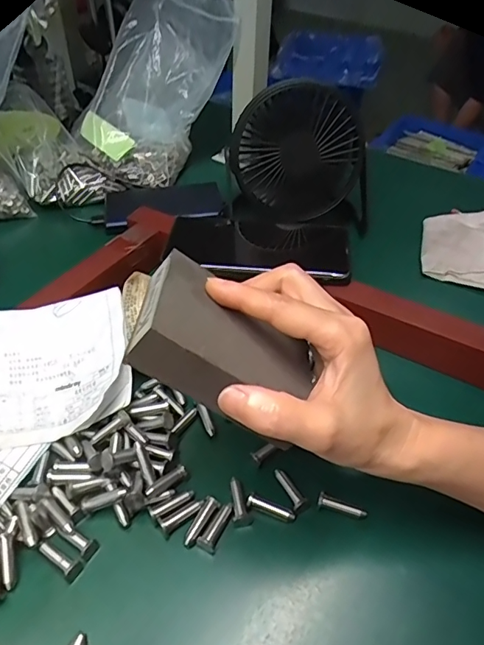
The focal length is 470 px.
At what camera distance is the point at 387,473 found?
24.4cm

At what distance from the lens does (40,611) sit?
0.268 meters

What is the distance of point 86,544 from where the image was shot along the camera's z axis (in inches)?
10.96

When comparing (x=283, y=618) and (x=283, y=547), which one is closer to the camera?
(x=283, y=618)

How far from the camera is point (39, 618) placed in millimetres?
266

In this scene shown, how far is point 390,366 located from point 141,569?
241 mm

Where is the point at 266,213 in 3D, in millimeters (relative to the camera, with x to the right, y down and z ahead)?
(25, -113, 492)

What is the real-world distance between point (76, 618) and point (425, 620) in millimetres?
193

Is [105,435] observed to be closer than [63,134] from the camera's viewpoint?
Yes

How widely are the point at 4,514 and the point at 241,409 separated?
186mm

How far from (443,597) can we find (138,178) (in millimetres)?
484

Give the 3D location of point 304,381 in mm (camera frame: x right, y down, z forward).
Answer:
(34, 32, 258)

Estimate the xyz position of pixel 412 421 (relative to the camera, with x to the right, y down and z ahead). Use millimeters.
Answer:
(89, 52, 249)

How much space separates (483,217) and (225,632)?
1.450 feet

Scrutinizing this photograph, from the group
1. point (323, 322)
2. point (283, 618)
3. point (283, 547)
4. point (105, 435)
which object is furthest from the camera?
point (105, 435)

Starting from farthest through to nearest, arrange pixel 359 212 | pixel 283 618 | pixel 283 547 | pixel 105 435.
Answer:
pixel 359 212 → pixel 105 435 → pixel 283 547 → pixel 283 618

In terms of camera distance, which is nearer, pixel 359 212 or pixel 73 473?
pixel 73 473

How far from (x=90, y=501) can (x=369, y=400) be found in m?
0.181

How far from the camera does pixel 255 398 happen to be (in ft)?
0.695

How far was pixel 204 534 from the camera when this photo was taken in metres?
0.282

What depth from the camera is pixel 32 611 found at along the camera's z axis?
0.267m

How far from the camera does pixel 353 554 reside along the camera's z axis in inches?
11.17

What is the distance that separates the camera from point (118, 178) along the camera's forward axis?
54.8 centimetres
